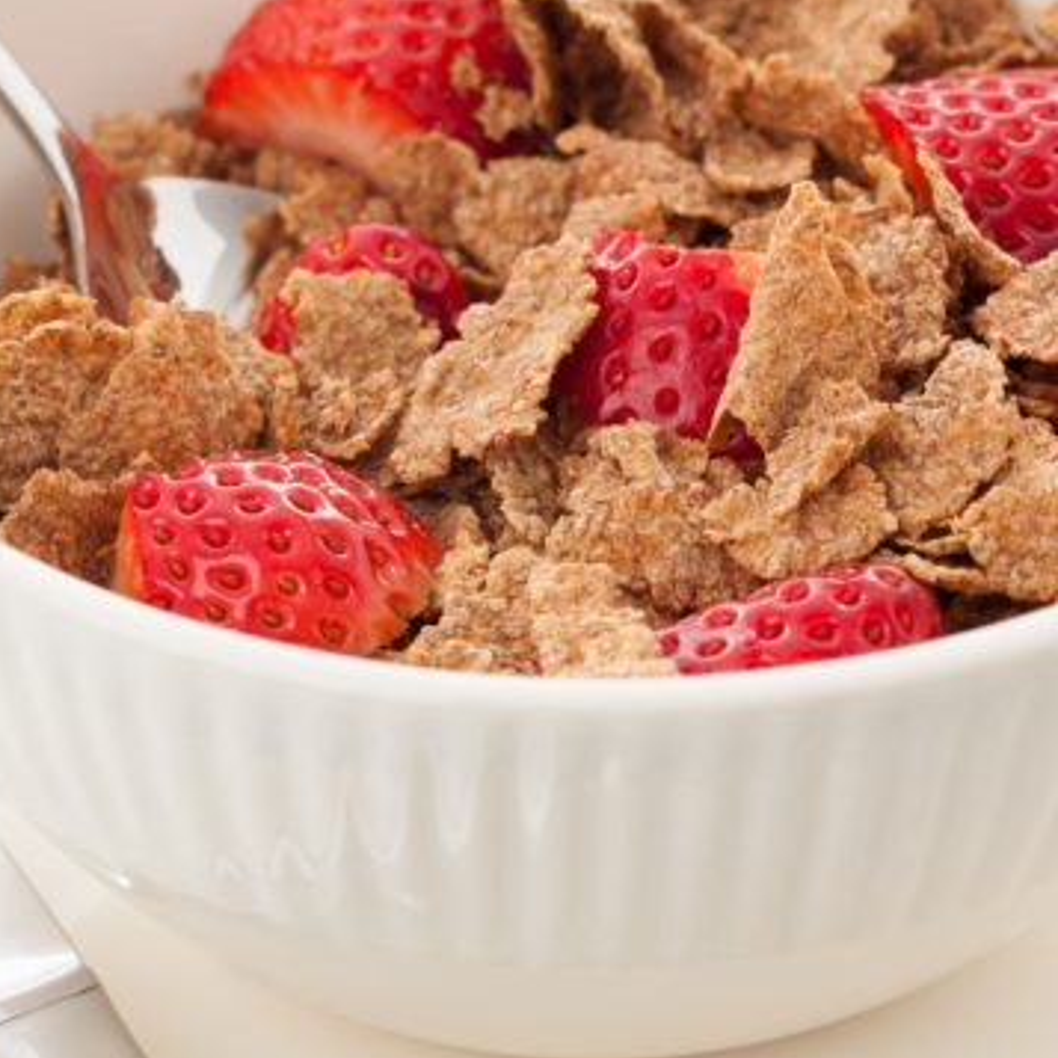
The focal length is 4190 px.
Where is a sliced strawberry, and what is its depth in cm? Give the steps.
Location: (277, 549)
Edges: (122, 523), (431, 576)
Size in the image = sqrt((431 - 122)^2 + (576 - 523)^2) = 314 px
Actual size ≈ 3.0 cm
Depth = focal length * actual size / size in the image = 4190 * 3.0 / 314 = 40.0 cm
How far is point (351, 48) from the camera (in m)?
0.46
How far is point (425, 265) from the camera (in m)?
0.44
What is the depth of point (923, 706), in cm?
35.6
